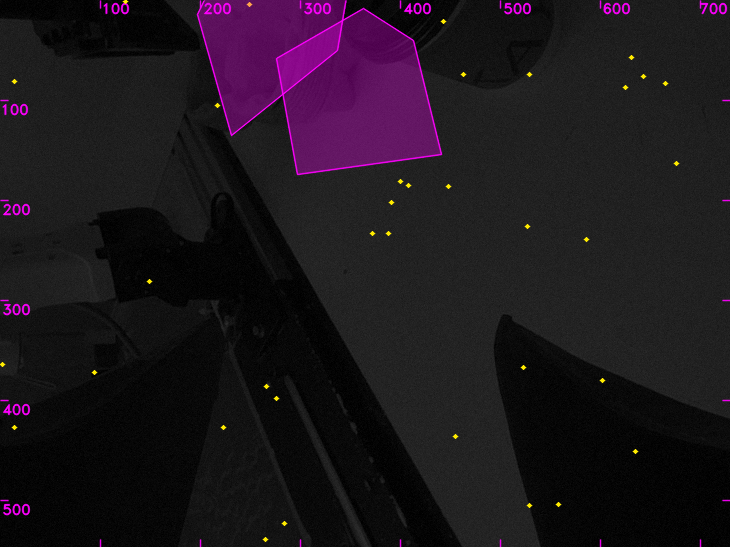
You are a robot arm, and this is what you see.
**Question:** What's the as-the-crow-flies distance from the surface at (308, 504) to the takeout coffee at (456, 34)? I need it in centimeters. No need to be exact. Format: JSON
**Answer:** {"result_cm": 40}

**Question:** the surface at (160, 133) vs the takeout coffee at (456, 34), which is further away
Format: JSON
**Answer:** {"result": "surface at (160, 133)"}

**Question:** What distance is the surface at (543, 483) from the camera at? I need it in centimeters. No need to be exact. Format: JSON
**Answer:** {"result_cm": 11}

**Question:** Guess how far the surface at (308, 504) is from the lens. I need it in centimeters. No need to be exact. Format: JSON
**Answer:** {"result_cm": 44}

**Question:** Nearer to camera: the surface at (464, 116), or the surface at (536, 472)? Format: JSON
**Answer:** {"result": "surface at (536, 472)"}

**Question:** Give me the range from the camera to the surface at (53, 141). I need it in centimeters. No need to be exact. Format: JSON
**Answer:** {"result_cm": 67}

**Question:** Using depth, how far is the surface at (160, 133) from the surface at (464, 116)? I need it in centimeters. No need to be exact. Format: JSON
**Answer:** {"result_cm": 55}

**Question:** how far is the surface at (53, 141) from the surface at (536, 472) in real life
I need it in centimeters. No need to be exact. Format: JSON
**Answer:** {"result_cm": 76}

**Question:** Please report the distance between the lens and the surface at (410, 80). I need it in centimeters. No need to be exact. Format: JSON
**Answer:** {"result_cm": 38}

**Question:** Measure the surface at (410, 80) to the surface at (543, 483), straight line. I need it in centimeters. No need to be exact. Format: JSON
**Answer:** {"result_cm": 34}

